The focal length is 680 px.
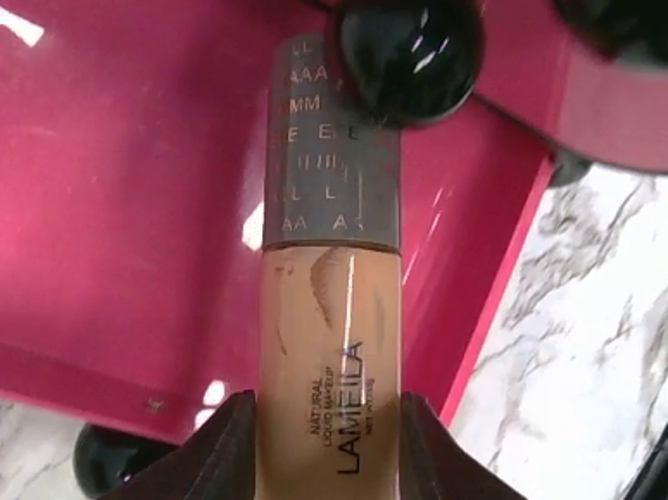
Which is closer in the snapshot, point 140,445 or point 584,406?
point 140,445

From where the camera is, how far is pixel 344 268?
0.136 m

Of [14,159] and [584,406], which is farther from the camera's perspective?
[584,406]

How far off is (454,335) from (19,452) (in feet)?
0.441

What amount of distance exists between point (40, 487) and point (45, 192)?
3.29 inches

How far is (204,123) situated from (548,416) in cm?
18.3

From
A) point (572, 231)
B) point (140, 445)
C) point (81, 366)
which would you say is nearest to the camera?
point (140, 445)

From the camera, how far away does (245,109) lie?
0.210 meters

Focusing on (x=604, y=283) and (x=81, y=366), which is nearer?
(x=81, y=366)

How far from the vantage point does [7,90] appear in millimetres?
186

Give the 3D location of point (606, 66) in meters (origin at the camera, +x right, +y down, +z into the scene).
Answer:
(0.056, -0.037, 0.139)

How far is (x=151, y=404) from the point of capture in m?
0.189

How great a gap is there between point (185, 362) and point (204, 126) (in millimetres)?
71

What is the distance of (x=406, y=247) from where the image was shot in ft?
0.775

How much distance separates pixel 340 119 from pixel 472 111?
0.104 meters

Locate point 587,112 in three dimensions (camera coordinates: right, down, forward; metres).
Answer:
(0.060, -0.032, 0.162)

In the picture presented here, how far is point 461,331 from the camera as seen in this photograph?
0.708 ft

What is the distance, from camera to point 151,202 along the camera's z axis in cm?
20.2

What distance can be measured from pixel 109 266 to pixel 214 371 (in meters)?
0.046

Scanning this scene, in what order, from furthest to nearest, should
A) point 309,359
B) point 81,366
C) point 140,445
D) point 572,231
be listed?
point 572,231
point 81,366
point 140,445
point 309,359

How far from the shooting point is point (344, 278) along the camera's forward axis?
0.136 m

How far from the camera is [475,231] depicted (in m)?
0.228

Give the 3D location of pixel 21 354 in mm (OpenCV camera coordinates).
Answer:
(-85, 29, 186)
